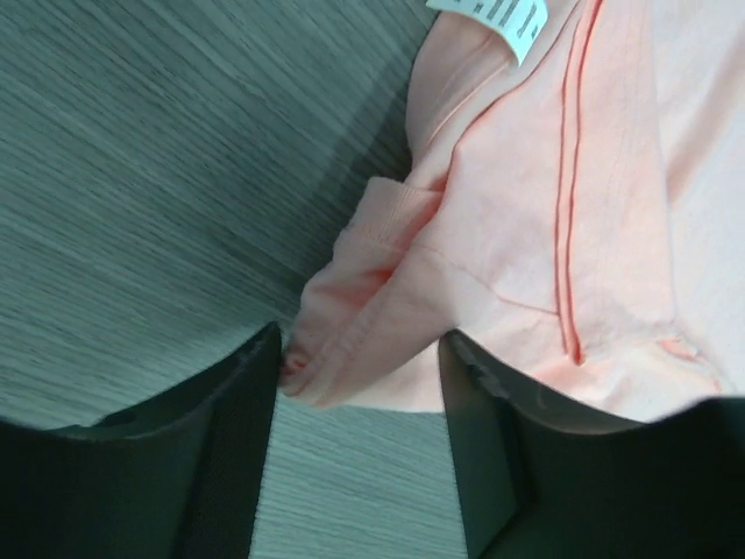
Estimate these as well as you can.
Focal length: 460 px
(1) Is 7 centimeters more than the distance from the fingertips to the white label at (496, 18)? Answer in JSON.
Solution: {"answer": false}
